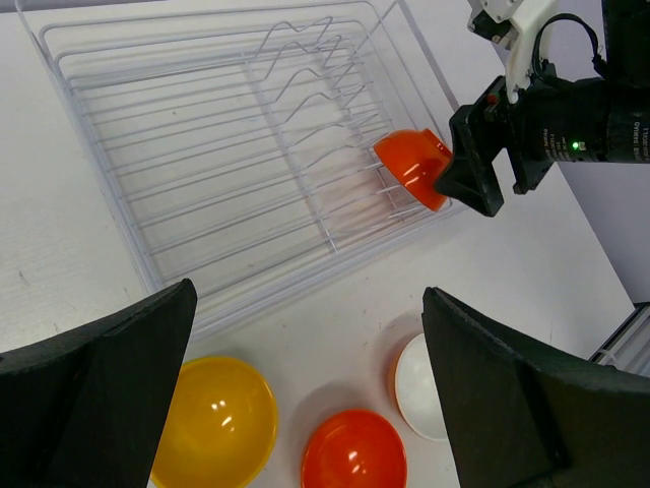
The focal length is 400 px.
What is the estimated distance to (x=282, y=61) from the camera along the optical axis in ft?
1.735

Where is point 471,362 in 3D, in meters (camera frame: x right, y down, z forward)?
(0.037, 0.029, 0.099)

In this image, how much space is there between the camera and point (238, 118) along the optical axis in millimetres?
480

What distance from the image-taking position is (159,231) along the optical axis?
0.411m

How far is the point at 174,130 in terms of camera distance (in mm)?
444

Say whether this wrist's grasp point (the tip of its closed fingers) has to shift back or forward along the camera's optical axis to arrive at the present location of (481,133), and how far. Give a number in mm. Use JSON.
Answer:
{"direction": "forward", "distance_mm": 167}

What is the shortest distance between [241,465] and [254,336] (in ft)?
0.407

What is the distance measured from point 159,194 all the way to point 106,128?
0.290 feet

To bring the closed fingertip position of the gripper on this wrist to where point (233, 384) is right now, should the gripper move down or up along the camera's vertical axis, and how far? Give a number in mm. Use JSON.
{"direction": "down", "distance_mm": 110}

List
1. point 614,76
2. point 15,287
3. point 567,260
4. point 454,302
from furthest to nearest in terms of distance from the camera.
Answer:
point 567,260, point 15,287, point 614,76, point 454,302

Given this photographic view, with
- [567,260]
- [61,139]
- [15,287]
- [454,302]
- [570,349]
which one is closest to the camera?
[454,302]

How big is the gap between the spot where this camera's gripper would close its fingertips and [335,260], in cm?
33.8

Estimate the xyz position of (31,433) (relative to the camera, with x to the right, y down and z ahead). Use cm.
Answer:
(-5.0, 3.2, 6.8)

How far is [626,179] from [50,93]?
0.849 metres

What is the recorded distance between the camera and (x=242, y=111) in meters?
0.485

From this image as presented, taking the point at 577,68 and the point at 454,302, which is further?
the point at 577,68

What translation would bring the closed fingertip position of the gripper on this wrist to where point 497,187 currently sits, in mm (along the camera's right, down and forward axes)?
(157, -69, 196)

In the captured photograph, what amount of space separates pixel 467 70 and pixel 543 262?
0.350 meters

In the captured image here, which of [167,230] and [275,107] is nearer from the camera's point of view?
[167,230]

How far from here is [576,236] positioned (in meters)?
0.691

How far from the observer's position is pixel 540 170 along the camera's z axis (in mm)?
333

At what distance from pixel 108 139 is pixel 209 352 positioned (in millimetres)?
244

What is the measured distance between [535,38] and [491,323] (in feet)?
0.848

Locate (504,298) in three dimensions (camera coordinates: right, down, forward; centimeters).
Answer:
(26.7, 7.6, 58.5)

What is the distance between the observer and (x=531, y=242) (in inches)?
25.18

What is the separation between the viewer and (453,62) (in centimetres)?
67.3
